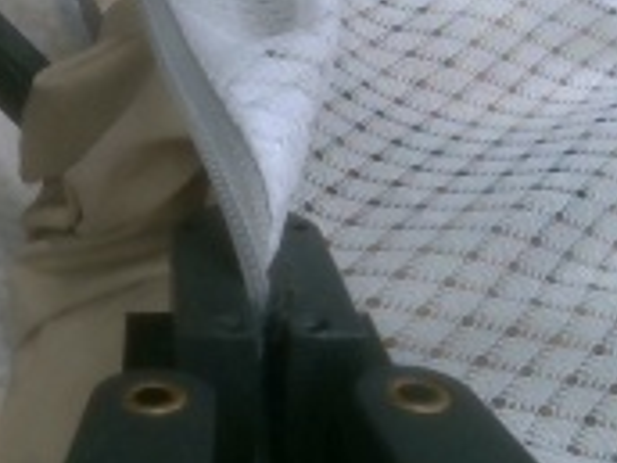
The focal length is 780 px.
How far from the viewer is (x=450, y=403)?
73 millimetres

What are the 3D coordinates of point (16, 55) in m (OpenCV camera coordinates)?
(-0.073, -0.044, 0.187)

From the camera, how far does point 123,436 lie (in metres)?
0.064

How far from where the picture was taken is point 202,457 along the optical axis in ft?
0.207

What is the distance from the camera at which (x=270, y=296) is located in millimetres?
88

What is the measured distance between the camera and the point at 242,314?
83 mm

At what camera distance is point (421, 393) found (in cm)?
7.5

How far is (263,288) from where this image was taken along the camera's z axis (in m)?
0.089

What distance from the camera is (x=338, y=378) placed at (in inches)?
3.14

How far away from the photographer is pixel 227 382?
79 millimetres

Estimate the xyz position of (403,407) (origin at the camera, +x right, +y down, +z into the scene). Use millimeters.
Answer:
(8, 15, 71)
